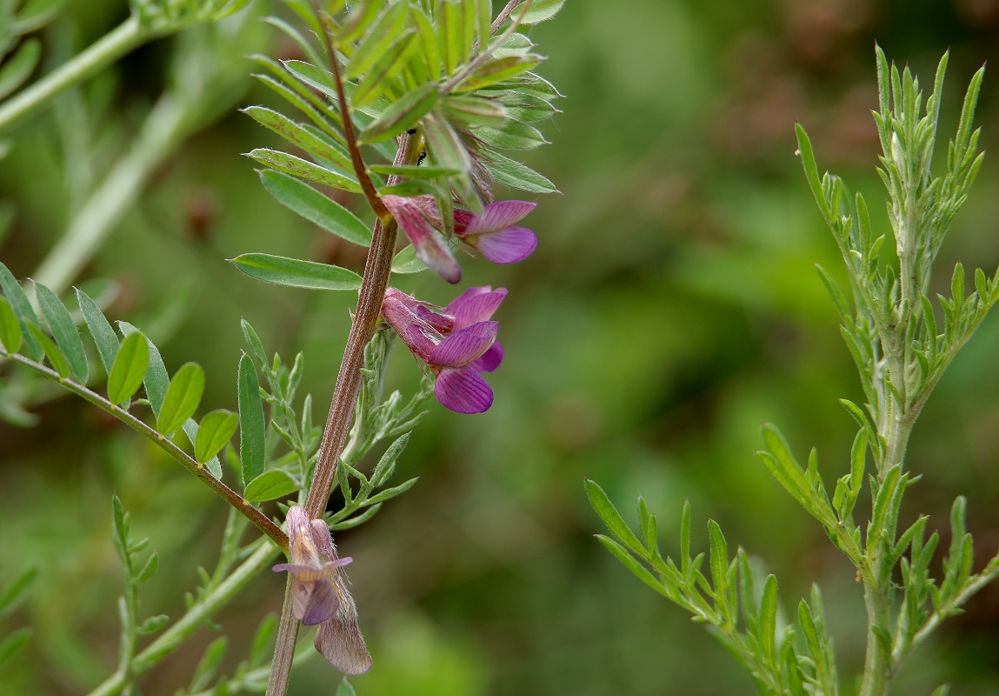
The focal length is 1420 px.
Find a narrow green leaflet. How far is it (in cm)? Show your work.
Position in the image: (250, 421)
Endpoints: (245, 353), (253, 479)
Size in pixels = sqrt((253 - 245)^2 + (479 - 353)^2) = 126 px
Physical size: about 1.7 cm
Depth = focal length * physical size / size in pixels = 1420 * 1.7 / 126 = 19.2 cm
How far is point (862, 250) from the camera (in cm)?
19.9
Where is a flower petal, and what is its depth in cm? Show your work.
Position in the image: (423, 238)
Endpoints: (389, 195), (456, 281)
Size in pixels = sqrt((456 - 389)^2 + (281 - 195)^2) = 109 px
Physical size: about 1.3 cm
Depth = focal length * physical size / size in pixels = 1420 * 1.3 / 109 = 16.9 cm
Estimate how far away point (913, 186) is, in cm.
19.8
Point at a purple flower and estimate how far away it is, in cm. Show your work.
Position in the image: (323, 593)
Endpoints: (293, 507), (353, 673)
Size in pixels = sqrt((353 - 293)^2 + (673 - 507)^2) = 177 px
Physical size: about 2.1 cm
Depth = focal length * physical size / size in pixels = 1420 * 2.1 / 177 = 16.8 cm
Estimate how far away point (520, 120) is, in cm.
19.2
